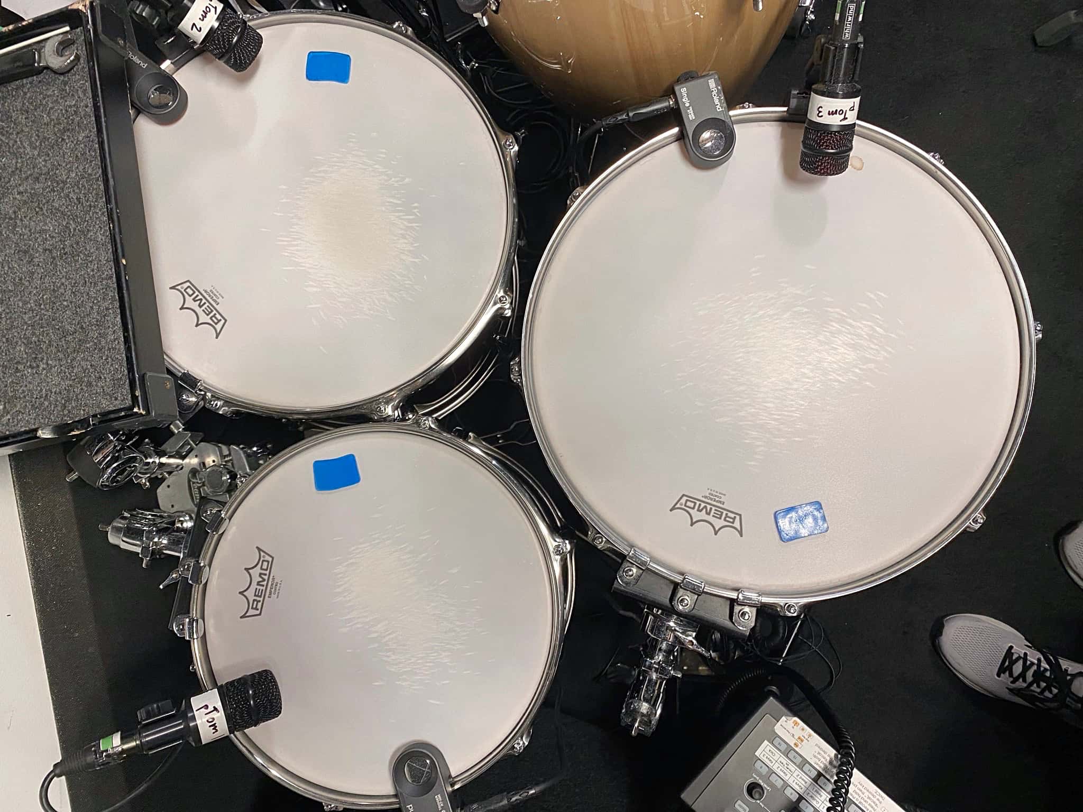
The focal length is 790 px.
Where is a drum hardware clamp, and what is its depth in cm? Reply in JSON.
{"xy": [657, 668], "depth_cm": 67.0}
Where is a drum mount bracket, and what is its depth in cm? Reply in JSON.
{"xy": [684, 597], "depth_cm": 57.5}
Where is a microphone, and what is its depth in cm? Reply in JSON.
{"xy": [185, 723], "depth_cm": 57.0}
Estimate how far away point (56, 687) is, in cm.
83.8
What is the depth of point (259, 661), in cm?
62.0
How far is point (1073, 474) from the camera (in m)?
0.874
